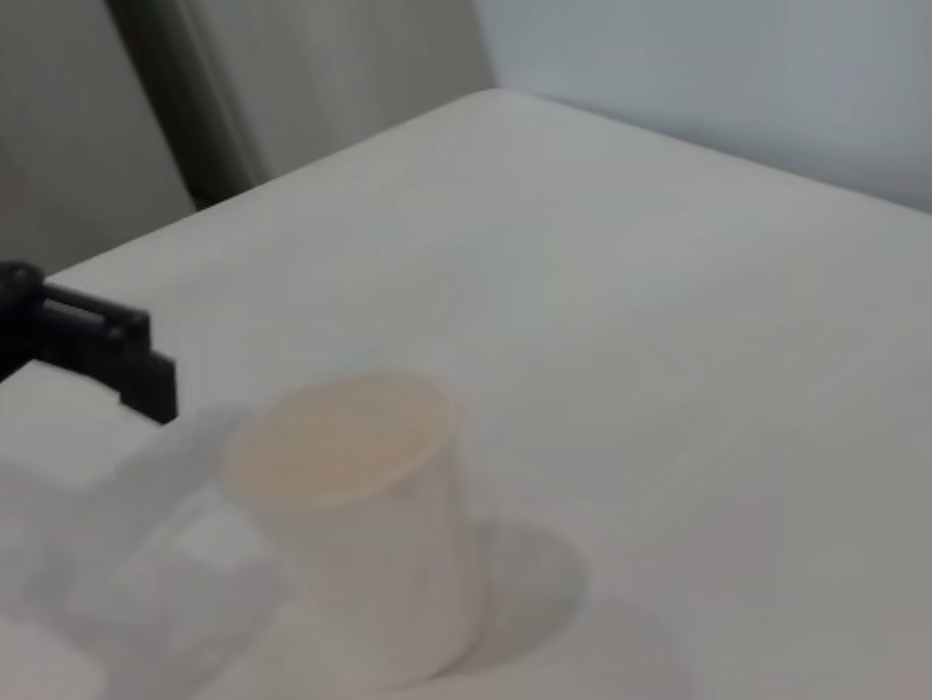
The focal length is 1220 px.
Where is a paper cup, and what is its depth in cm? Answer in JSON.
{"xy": [362, 527], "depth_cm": 34.3}
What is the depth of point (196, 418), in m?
0.562
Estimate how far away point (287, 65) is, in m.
1.628
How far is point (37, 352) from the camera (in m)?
0.406
